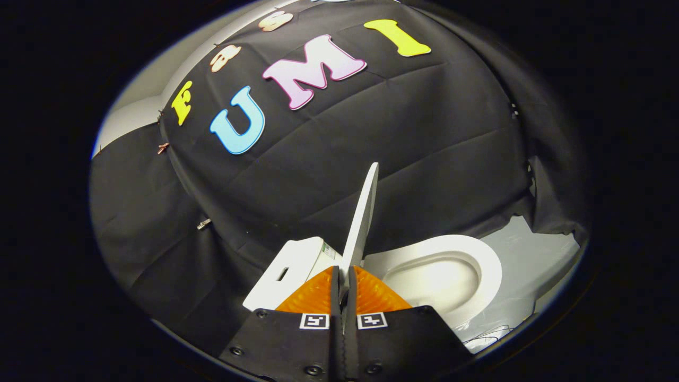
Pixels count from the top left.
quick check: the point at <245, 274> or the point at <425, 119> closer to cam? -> The point at <425, 119> is the nearer one.
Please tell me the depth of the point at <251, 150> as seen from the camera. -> Roughly 70 centimeters.
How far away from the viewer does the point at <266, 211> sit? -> I'd say 85 centimeters.
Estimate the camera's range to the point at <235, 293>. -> The camera is 84 centimeters from the point at <235, 293>.
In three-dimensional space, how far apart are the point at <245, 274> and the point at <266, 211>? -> Best guess: 65 centimeters.
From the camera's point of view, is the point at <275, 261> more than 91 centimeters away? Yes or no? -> No
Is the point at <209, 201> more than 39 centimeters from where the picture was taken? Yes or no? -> Yes
